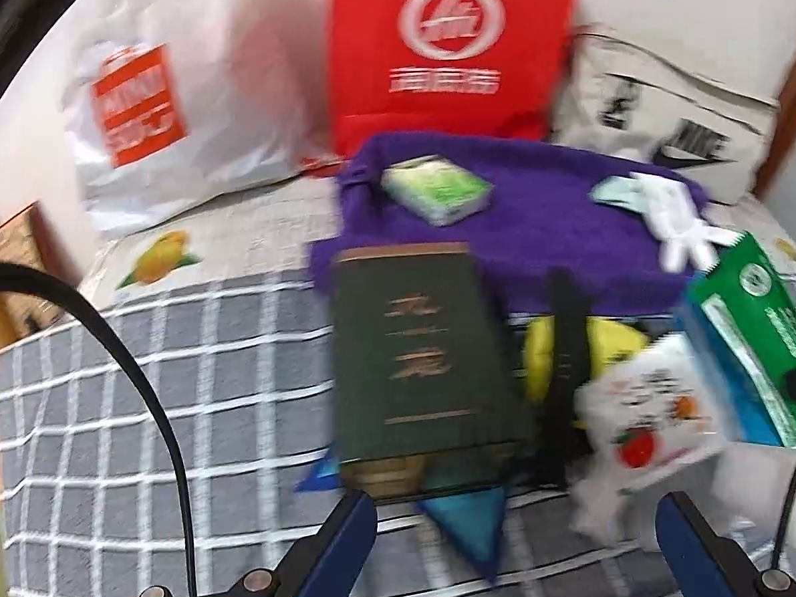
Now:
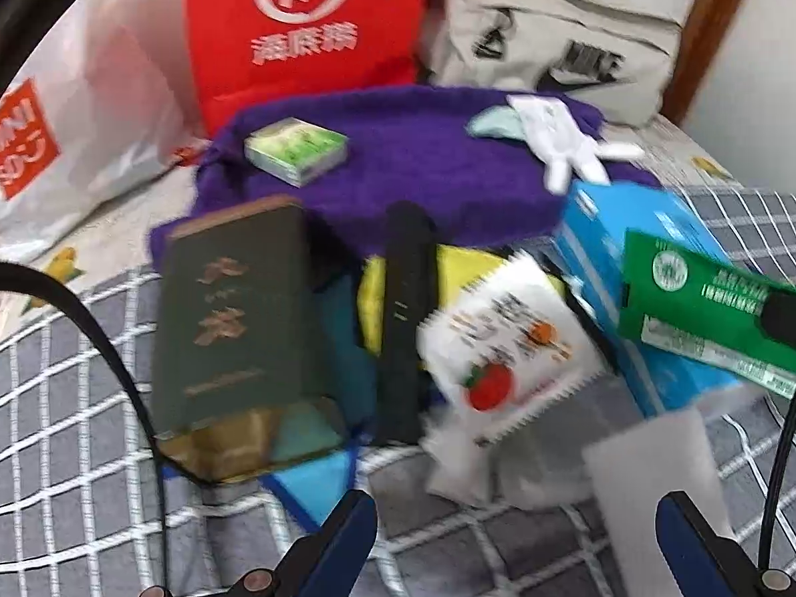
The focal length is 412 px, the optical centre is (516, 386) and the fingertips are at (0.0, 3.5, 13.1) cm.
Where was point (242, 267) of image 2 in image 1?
[433, 307]
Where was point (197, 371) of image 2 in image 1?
[396, 403]
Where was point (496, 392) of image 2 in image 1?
[645, 452]
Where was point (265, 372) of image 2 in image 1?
[472, 415]
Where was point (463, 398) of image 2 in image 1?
[615, 454]
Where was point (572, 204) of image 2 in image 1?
[691, 287]
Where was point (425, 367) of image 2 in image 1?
[579, 424]
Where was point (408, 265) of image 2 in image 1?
[572, 330]
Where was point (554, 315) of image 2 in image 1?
[696, 390]
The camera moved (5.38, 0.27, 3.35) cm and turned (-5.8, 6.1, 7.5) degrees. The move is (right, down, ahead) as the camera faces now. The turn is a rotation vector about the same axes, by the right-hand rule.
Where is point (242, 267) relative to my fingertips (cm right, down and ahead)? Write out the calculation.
In image 1: (433, 307)
Lens distortion: too large to triangulate
Depth ~ 14.2 cm
Right of the camera ~ -11.7 cm
Down from the camera ~ -5.1 cm
From the fingertips = (right, down, depth) - fingertips = (-11.7, -5.1, 14.2) - (0.0, 3.5, 13.1) = (-11.7, -8.6, 1.1) cm
If I closed now, would that point be between the fingertips? no
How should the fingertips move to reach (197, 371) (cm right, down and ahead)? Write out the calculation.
In image 1: (396, 403)
Lens distortion: too large to triangulate
Depth ~ 11.7 cm
Right of the camera ~ -11.7 cm
Down from the camera ~ -0.6 cm
From the fingertips = (right, down, depth) - fingertips = (-11.7, -0.6, 11.7) - (0.0, 3.5, 13.1) = (-11.7, -4.1, -1.4) cm
If I closed now, would that point be between the fingertips? no
